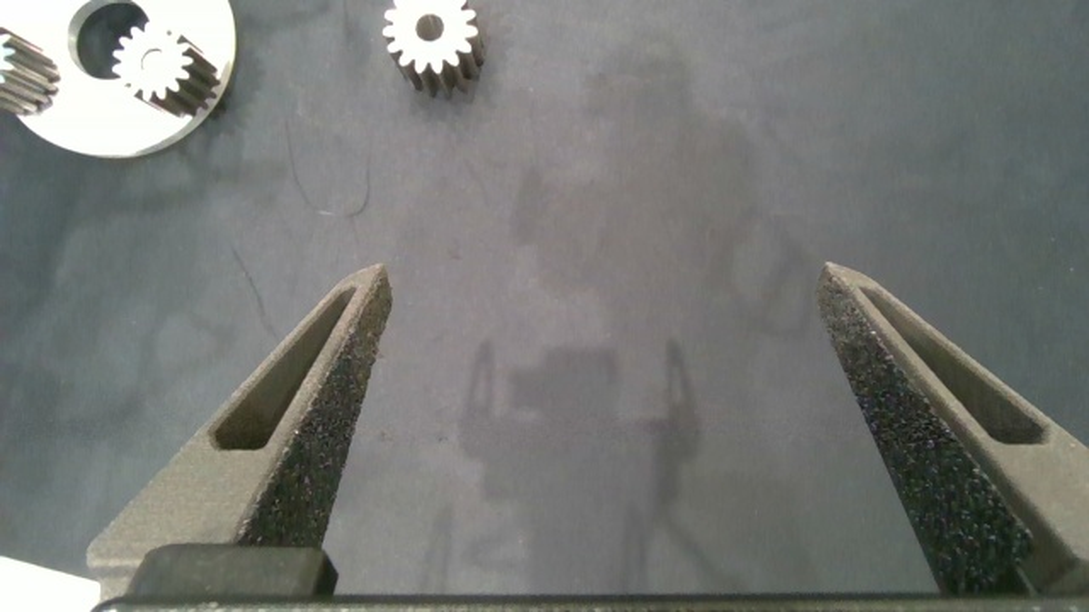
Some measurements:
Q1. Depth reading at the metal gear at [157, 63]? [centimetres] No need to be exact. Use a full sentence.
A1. The estimated depth of the metal gear at [157, 63] from the camera is 28 cm.

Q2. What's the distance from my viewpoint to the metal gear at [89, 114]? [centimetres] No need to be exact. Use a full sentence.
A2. The camera sees the metal gear at [89, 114] at a depth of 30 cm.

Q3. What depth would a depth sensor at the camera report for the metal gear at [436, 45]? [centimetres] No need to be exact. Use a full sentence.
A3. From the lens, the metal gear at [436, 45] is about 29 cm away.

